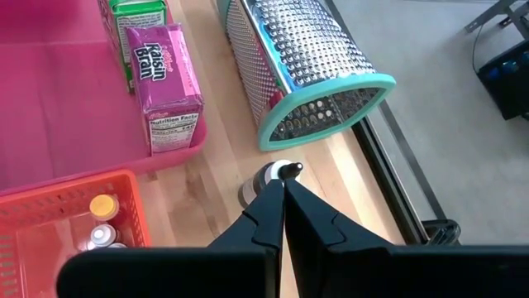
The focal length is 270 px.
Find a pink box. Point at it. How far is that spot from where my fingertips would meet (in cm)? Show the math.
Where the fingertips would meet: at (289, 192), depth: about 10.9 cm
Pink box: at (168, 91), depth: about 18.3 cm
Ahead = object depth - fingertip depth = 18.3 - 10.9 = 7.4 cm
Right of the fingertips: about -7.5 cm
Down from the fingertips: about -5.6 cm
Straight-line distance = sqrt(ahead^2 + right^2 + down^2) = sqrt(7.4^2 + (-7.5)^2 + (-5.6)^2) = 11.9 cm
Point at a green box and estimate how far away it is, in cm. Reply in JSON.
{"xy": [140, 13], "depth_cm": 20.3}
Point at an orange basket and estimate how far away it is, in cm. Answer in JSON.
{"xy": [48, 223], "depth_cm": 23.4}
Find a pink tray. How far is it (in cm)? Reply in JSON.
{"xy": [72, 131], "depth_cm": 26.9}
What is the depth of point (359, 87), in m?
0.255
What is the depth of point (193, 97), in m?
0.189
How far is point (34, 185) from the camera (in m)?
0.192
